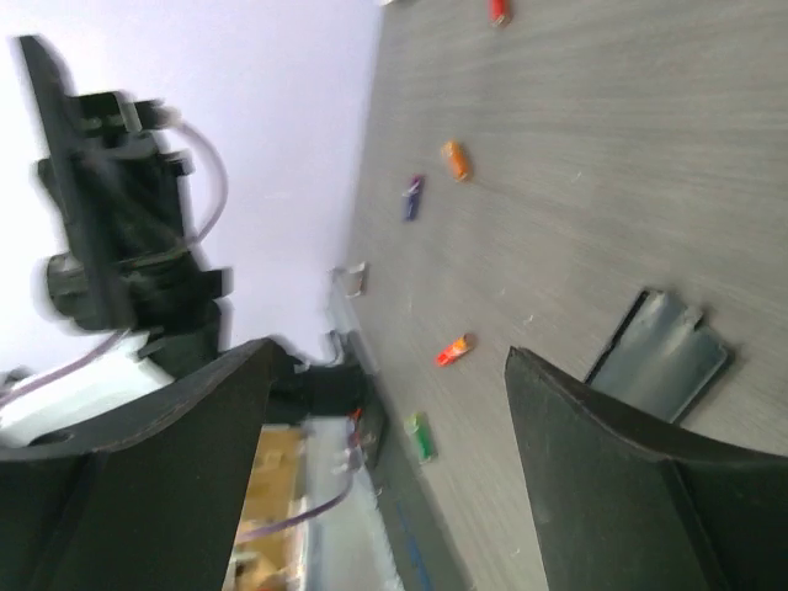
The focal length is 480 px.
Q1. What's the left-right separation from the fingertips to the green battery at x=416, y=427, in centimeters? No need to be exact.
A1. 2 cm to the right

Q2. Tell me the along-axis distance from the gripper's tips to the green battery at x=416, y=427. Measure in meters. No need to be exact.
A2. approx. 0.09 m

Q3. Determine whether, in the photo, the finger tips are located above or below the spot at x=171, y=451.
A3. above

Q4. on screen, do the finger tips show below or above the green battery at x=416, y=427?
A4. above

